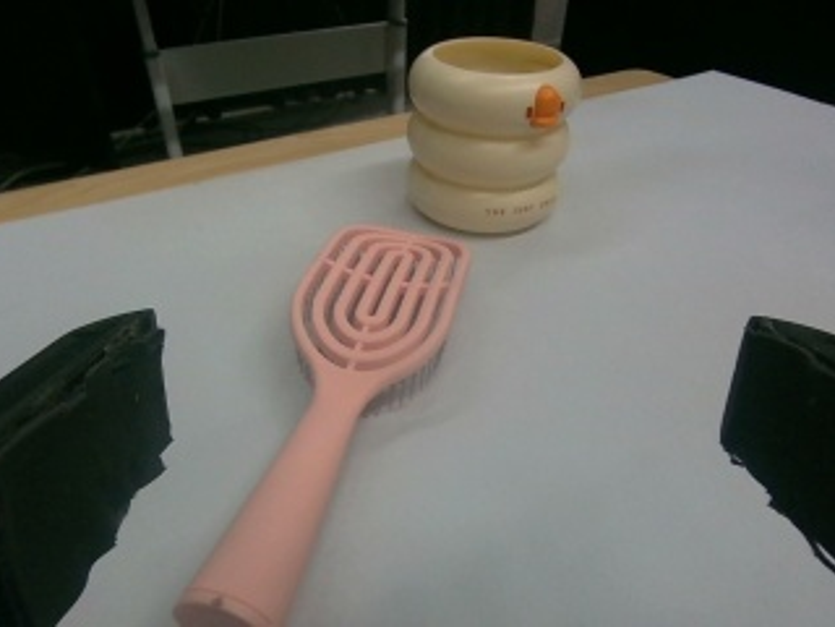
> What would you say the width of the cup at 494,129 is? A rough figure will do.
around 0.10 m
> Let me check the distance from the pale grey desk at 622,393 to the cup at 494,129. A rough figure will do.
around 0.16 m
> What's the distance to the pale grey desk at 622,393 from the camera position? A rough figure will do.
around 0.26 m
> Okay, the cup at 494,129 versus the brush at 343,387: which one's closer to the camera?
the brush
